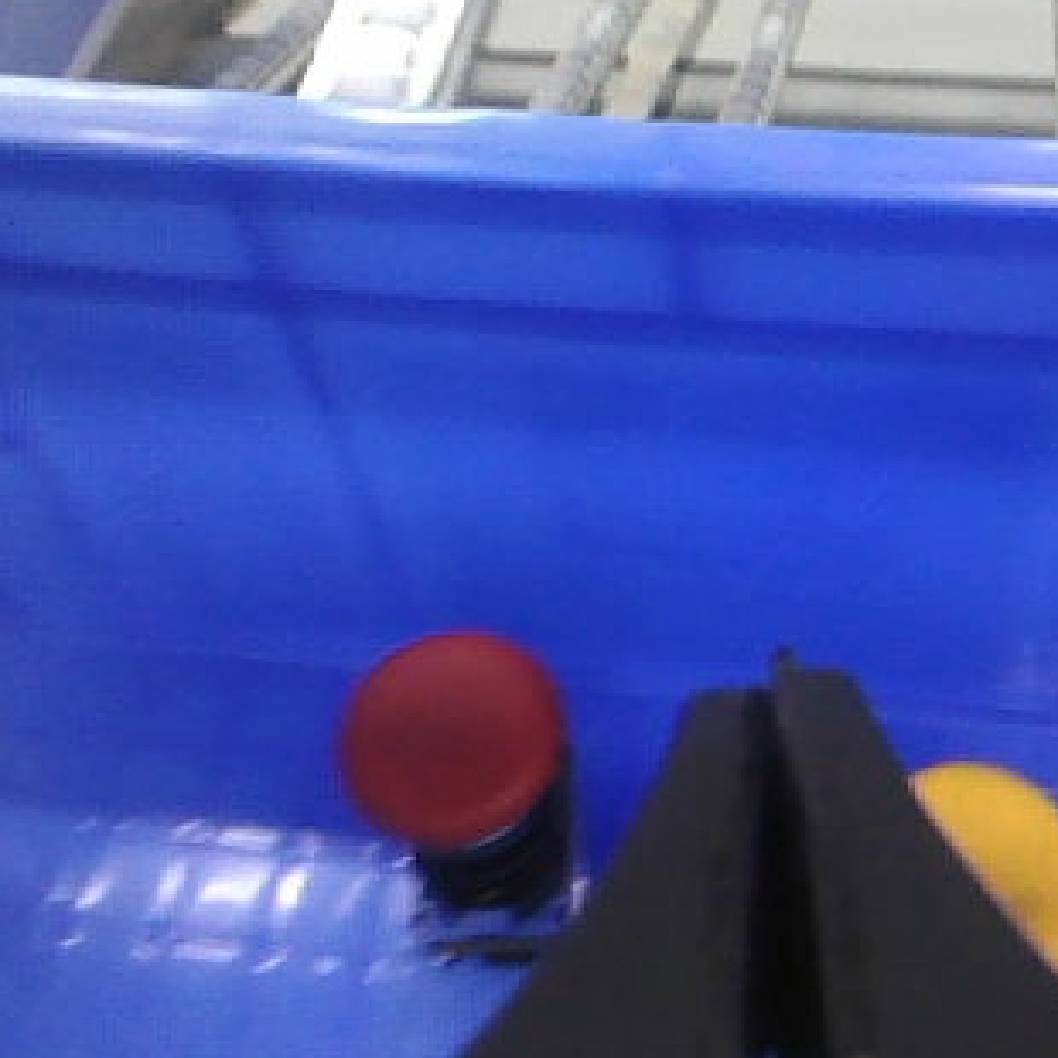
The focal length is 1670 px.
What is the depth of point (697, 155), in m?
0.25
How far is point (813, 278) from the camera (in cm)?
25.4
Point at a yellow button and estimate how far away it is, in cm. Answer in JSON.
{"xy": [1005, 824], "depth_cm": 26.1}
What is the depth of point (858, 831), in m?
0.09
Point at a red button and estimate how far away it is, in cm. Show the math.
Location: (459, 728)
Endpoints: (372, 819), (533, 657)
Span in the image = sqrt((533 - 372)^2 + (819 - 657)^2) = 228 px
True span: about 3.6 cm
Distance = focal length * true span / span in the image = 1670 * 3.6 / 228 = 26.4 cm
